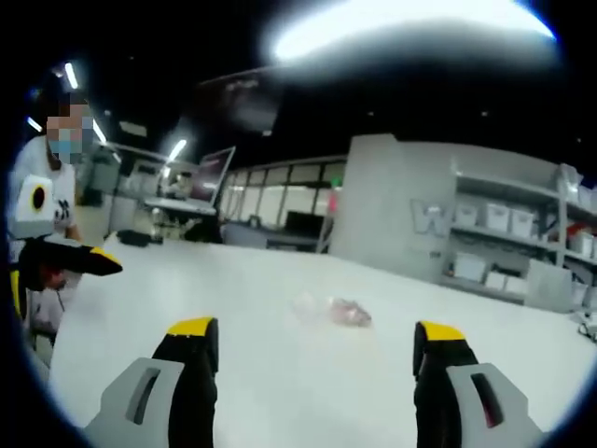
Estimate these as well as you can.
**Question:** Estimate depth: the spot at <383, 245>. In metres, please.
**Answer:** Looks like 2.499 m.

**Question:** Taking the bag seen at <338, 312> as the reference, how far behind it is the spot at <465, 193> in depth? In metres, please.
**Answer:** The spot at <465, 193> sits 1.565 m further back.

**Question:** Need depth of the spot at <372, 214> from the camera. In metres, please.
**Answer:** Around 2.679 m.

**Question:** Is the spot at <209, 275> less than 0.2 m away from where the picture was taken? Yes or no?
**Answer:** No.

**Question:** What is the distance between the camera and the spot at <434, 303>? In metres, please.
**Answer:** Close to 0.513 m.

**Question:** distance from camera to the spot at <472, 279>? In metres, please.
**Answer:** The depth is 1.545 m.

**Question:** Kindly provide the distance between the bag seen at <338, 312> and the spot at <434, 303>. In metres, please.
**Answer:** That's roughly 0.398 m.

